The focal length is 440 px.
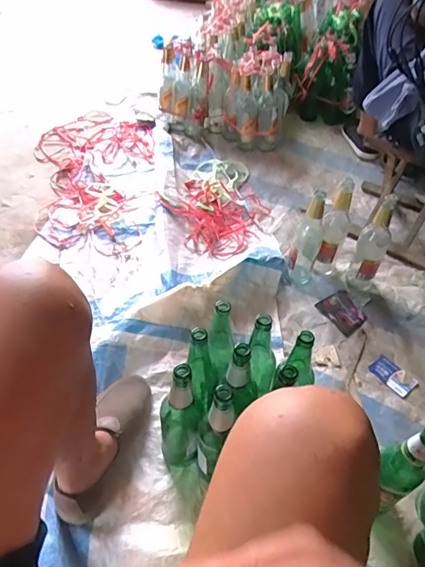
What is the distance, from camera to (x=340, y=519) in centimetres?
27.5

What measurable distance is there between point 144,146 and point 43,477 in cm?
137.5

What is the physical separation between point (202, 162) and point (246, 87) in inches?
11.60

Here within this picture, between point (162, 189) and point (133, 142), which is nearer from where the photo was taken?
point (162, 189)

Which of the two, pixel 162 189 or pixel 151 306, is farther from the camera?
pixel 162 189

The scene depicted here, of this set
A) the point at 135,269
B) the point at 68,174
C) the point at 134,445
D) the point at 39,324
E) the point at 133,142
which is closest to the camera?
the point at 39,324

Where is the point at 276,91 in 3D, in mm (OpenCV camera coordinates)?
(227, -684, 1574)

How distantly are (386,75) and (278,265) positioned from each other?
591 mm

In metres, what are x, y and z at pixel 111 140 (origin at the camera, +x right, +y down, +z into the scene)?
(-0.378, -0.536, 1.659)

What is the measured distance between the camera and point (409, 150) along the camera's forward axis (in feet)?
3.725

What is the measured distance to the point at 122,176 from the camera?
154.1cm

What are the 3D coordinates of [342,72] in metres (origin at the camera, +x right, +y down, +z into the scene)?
(0.512, -0.831, 1.744)

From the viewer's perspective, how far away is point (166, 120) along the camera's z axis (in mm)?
1739

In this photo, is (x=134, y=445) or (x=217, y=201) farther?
(x=217, y=201)

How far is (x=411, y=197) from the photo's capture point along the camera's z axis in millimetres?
1456

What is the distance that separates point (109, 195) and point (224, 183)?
0.373 meters

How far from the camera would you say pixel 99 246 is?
1.248 m

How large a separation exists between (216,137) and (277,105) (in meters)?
0.279

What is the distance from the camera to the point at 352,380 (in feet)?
3.147

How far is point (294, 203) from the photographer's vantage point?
1.431m

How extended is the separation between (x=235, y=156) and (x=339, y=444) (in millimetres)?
1498

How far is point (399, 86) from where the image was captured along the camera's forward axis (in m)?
1.109

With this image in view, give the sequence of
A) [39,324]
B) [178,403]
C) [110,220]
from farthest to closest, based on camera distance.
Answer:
[110,220]
[178,403]
[39,324]
